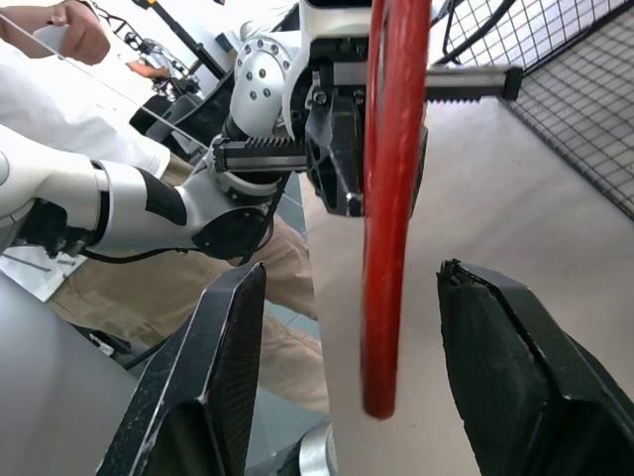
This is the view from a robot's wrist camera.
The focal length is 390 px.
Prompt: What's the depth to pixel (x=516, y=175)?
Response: 12.2in

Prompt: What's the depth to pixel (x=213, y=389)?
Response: 2.4in

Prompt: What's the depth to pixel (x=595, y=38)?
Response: 13.3in

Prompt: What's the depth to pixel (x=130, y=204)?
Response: 11.5in

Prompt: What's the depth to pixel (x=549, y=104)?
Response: 13.0in

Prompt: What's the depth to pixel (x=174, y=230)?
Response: 12.7in

